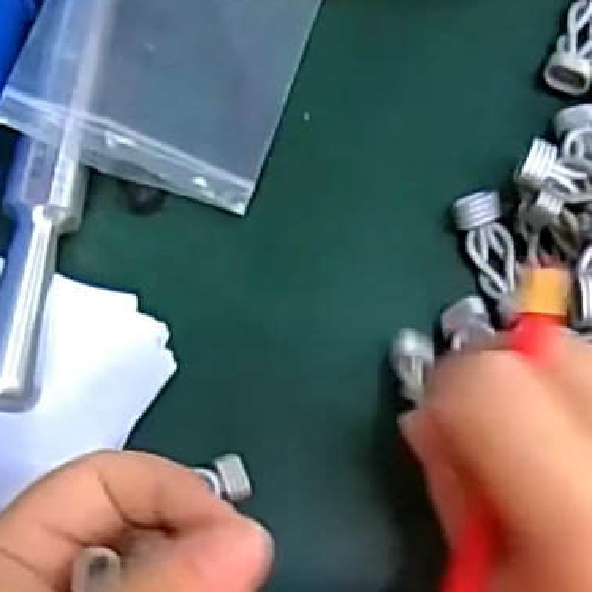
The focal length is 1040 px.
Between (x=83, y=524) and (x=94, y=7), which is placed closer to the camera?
(x=83, y=524)

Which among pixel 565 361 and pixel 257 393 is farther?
pixel 257 393

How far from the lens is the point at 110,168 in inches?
13.00

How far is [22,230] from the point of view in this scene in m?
0.322

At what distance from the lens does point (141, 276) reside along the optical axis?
0.338m

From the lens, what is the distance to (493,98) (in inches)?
14.05

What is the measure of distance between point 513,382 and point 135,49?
17.9 centimetres

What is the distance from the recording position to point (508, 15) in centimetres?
36.8

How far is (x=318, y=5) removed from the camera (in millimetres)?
364

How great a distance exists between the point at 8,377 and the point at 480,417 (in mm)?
144

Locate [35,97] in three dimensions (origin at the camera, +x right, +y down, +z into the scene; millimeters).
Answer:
(-80, -60, 327)

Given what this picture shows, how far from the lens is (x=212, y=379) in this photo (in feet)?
1.080

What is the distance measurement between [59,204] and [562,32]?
178 millimetres

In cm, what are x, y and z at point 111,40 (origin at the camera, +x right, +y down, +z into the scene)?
(-5.9, -8.1, 34.4)

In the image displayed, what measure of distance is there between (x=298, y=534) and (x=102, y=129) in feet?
0.461

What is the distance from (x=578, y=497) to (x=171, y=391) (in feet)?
0.476

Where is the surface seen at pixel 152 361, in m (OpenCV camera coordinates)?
(-0.045, 0.021, 0.323)

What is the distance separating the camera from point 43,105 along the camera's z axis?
326 millimetres

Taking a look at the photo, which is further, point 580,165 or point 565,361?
point 580,165

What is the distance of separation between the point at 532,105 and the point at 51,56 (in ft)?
0.513

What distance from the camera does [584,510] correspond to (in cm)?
22.2
